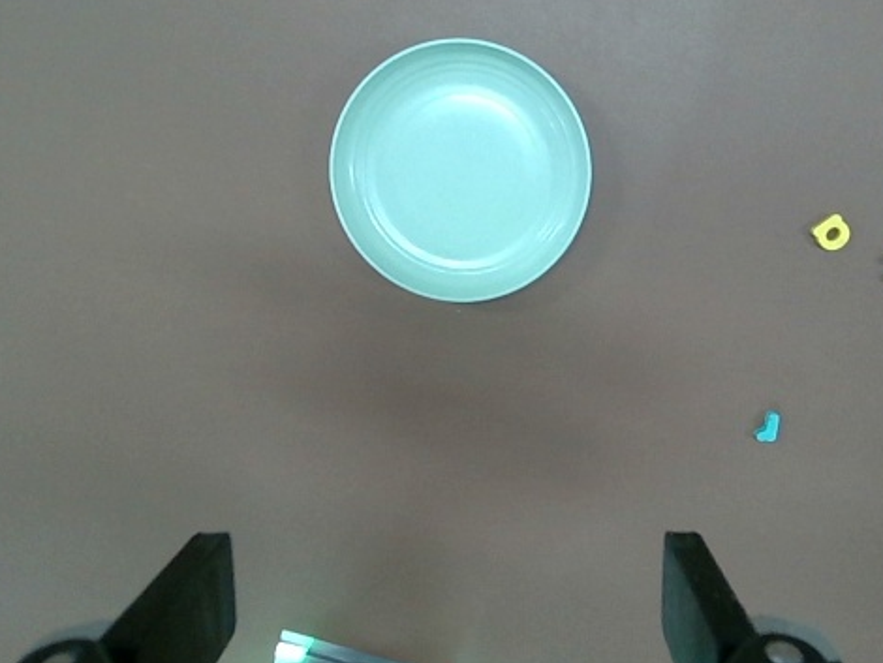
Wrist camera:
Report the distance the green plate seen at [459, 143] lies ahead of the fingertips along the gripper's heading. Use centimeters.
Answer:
41.1 cm more.
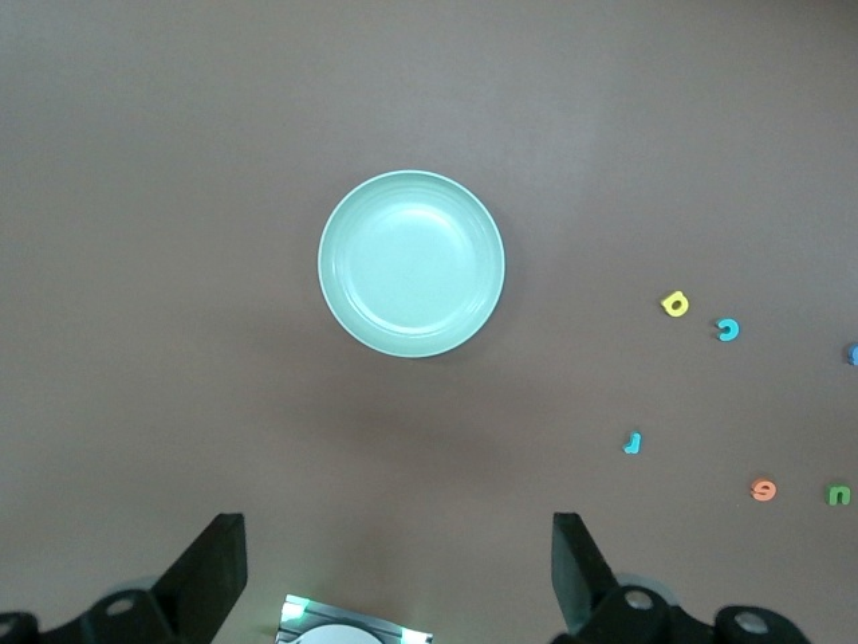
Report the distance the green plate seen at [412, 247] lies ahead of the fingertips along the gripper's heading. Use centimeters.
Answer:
41.2 cm more.
